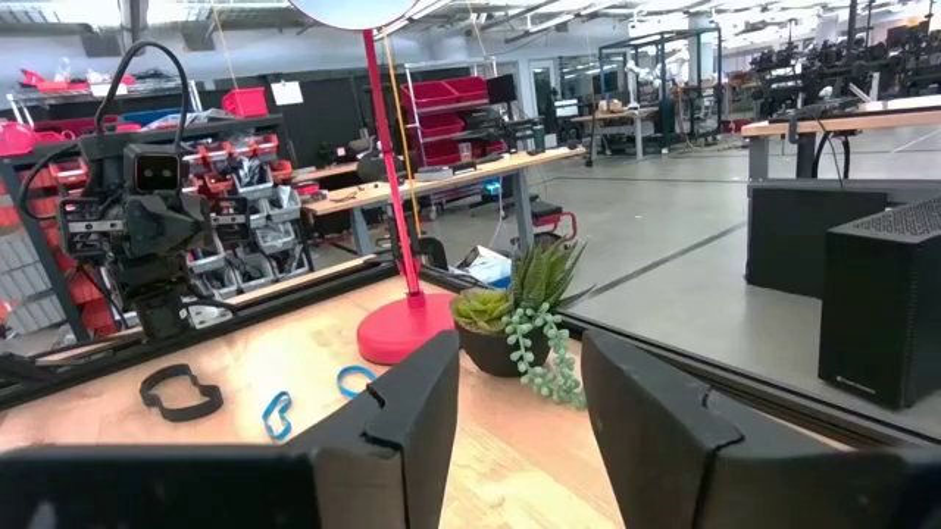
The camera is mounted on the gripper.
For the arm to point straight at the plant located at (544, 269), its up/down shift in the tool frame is 0.101 m down.
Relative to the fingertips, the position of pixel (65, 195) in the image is higher.
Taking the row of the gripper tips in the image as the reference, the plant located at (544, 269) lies above it.
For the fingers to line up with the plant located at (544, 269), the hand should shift 0.055 m to the right.
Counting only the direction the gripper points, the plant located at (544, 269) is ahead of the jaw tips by 0.313 m.
